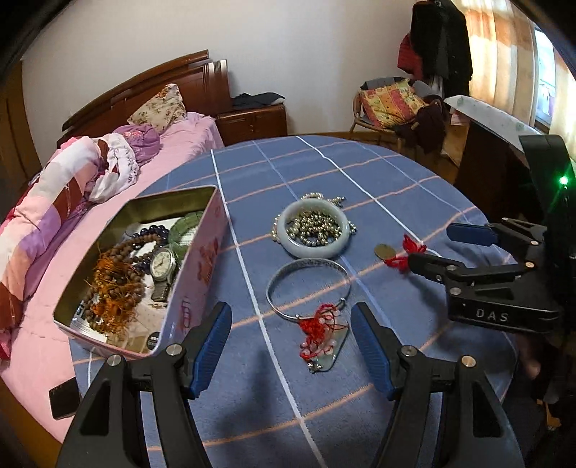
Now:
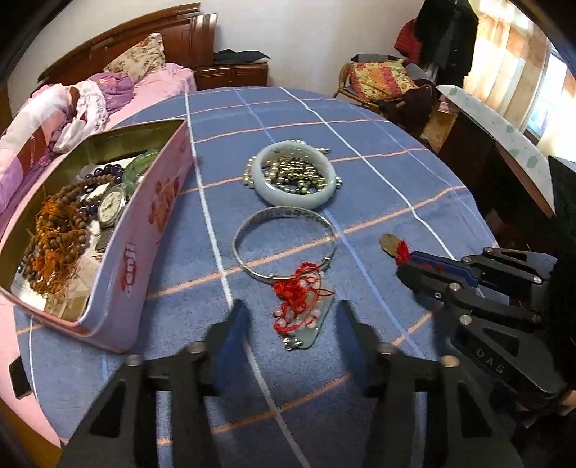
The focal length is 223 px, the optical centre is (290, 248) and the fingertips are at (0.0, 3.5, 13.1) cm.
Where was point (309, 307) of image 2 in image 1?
[326, 339]
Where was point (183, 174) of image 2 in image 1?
[220, 234]
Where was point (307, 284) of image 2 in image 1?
[325, 321]
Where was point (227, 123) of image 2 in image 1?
[252, 181]
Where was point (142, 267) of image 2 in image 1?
[195, 314]
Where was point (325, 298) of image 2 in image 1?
[339, 331]
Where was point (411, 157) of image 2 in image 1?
[421, 189]
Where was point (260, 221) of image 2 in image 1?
[288, 272]
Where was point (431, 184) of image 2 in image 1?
[441, 213]
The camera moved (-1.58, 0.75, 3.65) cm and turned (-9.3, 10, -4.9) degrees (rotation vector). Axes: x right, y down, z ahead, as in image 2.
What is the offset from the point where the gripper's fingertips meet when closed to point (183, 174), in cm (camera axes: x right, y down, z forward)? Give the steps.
In image 1: (220, 234)
Lens distortion: too large to triangulate
Estimated depth ≈ 18.0 cm
Right of the camera ≈ -9.9 cm
Down from the camera ≈ -6.9 cm
From the fingertips = (right, down, depth) − fingertips = (-9.9, -6.9, 18.0) − (0.0, 3.5, 13.1) = (-9.9, -10.4, 4.9) cm
Between the fingers? no
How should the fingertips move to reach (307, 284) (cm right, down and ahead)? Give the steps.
In image 1: (325, 321)
Lens distortion: small
With the camera's turn undone = (325, 321) rotated by (9.3, -10, 4.9) degrees = (281, 283)
Shift in x = 281 − 307 = -26 px
Pixels from centre = 281 − 290 = -9 px
Depth = (focal length × move right − pixels from centre × move ahead) ÷ shift = (223 × (-1.58) − (-9) × 3.65) ÷ (-26) = (-352.34 − (-32.85)) ÷ (-26) = -319.49 ÷ (-26) = 12.3 cm
Right of the camera = (x − centre x) × depth ÷ focal length = (307 − 290) × 12.3 ÷ 223 = 0.9 cm
Down from the camera = (y − centre y) × depth ÷ focal length = (284 − 248) × 12.3 ÷ 223 = 2.0 cm
From the fingertips = (right, down, depth) − fingertips = (0.9, 2.0, 12.3) − (0.0, 3.5, 13.1) = (0.9, -1.5, -0.8) cm
Between the fingers? maybe
